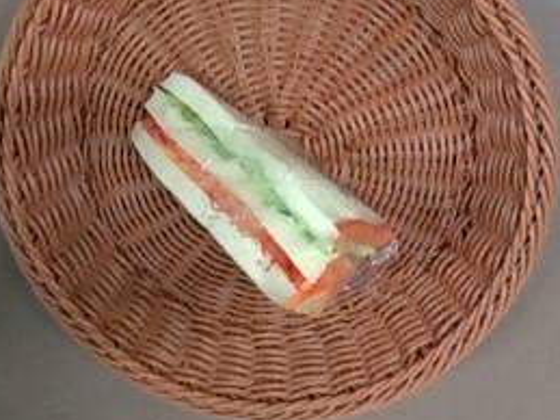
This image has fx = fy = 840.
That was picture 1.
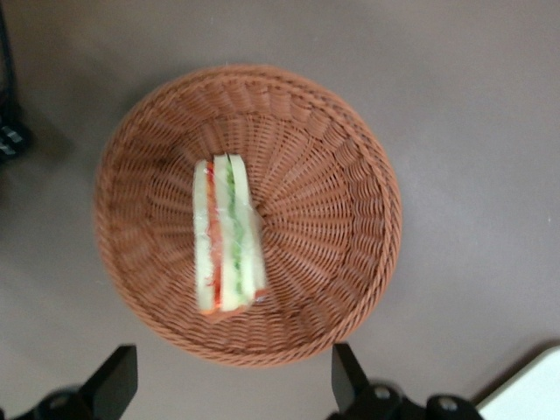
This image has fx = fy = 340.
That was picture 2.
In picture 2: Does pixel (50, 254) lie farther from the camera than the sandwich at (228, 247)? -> Yes.
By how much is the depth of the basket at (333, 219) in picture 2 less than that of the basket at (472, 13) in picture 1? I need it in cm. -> 5.7 cm.
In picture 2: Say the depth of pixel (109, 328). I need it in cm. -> 41.9 cm.
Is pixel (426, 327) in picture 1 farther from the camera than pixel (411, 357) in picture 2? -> Yes.
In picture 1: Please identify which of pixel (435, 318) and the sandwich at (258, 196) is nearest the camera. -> The sandwich at (258, 196).
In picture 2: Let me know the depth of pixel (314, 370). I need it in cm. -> 41.3 cm.
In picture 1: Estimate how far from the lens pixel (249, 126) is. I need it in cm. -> 43.1 cm.
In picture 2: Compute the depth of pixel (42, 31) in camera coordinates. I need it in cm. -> 34.7 cm.
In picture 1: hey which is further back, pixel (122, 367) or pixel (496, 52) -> Pixel (122, 367).
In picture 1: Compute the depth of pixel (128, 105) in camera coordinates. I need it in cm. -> 47.7 cm.
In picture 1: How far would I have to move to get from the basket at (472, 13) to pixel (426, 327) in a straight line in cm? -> 17.5 cm.
